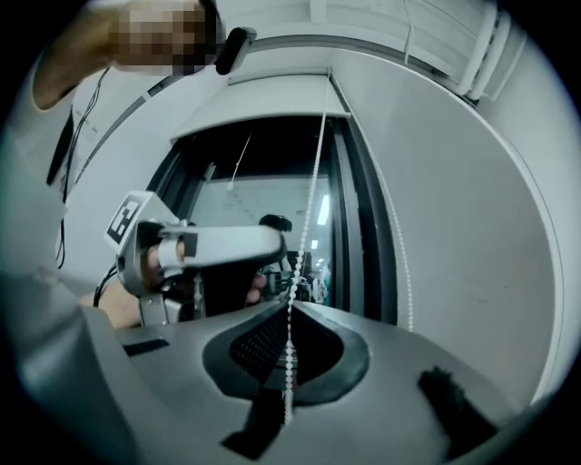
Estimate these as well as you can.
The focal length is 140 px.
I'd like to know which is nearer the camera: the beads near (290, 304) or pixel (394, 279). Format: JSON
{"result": "beads near (290, 304)"}
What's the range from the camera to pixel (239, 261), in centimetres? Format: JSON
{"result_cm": 10.0}
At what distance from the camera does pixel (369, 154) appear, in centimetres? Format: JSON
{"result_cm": 29.2}
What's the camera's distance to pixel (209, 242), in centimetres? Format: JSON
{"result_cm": 9.4}
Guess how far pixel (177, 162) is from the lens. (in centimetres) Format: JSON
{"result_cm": 45.6}
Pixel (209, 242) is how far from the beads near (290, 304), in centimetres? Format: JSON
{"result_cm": 7.8}
